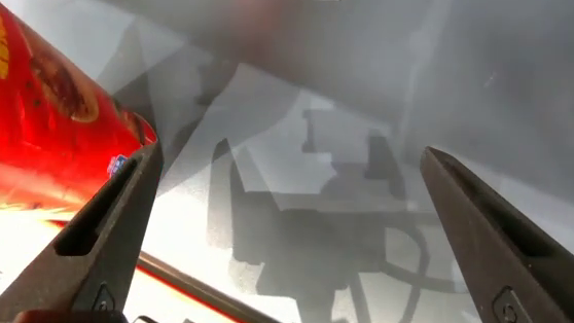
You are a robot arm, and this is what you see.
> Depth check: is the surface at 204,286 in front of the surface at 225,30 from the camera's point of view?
yes
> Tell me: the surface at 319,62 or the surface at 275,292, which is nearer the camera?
the surface at 275,292
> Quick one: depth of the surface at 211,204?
approximately 19 cm
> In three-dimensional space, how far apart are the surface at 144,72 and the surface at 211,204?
approximately 10 cm
